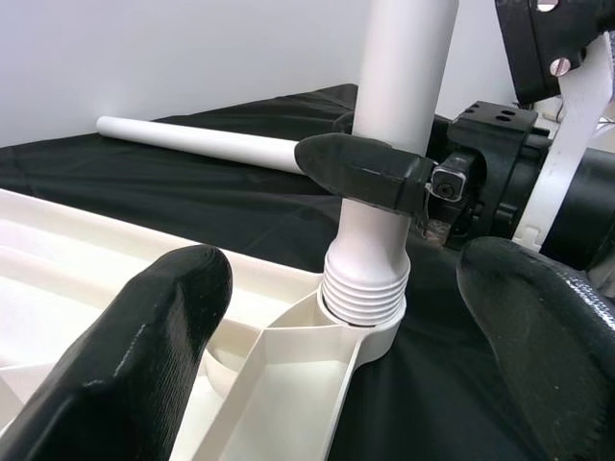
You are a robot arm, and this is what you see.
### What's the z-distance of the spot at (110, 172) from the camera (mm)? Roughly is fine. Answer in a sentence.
It's about 481 mm away.

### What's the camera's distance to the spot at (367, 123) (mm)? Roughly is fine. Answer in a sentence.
The spot at (367, 123) sits about 153 mm away.

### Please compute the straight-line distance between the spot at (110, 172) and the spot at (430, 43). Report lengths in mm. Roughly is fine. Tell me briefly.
approx 457 mm

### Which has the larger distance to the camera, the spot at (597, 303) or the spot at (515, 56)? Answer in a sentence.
The spot at (515, 56) lies farther out.

